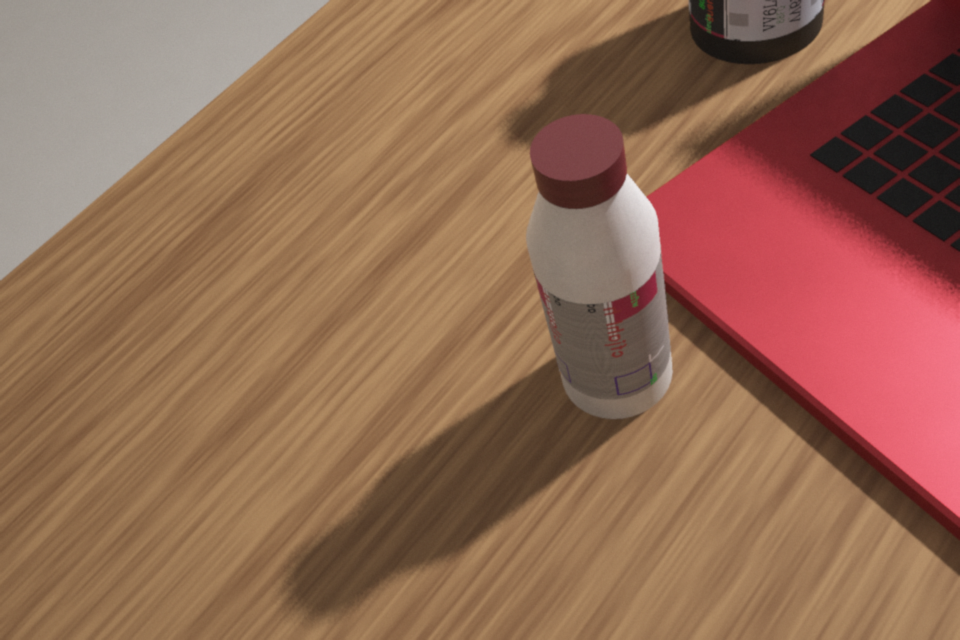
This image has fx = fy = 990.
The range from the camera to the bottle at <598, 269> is 32.9 cm.
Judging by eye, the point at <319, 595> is 38.3 cm from the camera.
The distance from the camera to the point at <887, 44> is 48.1 cm.
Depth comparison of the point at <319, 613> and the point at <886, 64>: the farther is the point at <886, 64>.
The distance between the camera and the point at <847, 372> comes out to 37.9 cm.
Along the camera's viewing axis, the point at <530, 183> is 49.2 cm out.
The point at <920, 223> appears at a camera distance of 41.2 cm.
